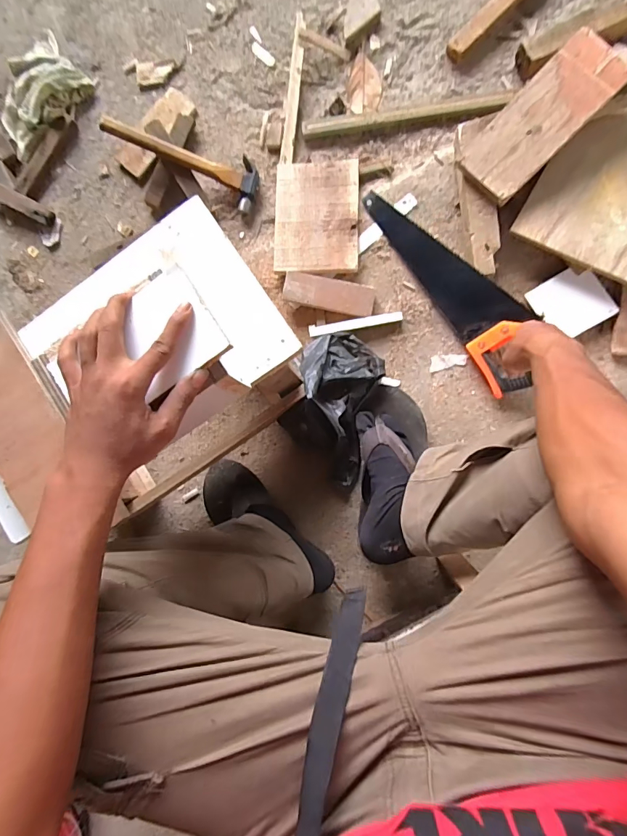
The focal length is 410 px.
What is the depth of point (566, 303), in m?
0.640
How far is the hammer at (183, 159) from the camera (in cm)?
72.6
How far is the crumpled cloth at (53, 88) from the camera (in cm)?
80.3
